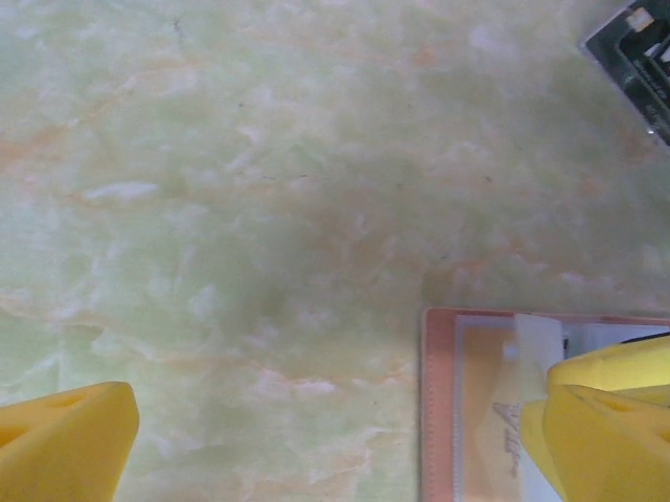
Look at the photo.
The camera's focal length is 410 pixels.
What's the camera's distance to the point at (x=523, y=341)? Reply in plain English. Answer: The camera is separated from the point at (x=523, y=341) by 20.3 centimeters.
Identify whichever of the point at (x=39, y=436) and the point at (x=113, y=348) lies farther from the camera. Reply in plain English. Answer: Depth comparison of the point at (x=39, y=436) and the point at (x=113, y=348): the farther is the point at (x=113, y=348).
Can you tell if the point at (x=303, y=227) is more than 50 centimeters away from the camera? Answer: No
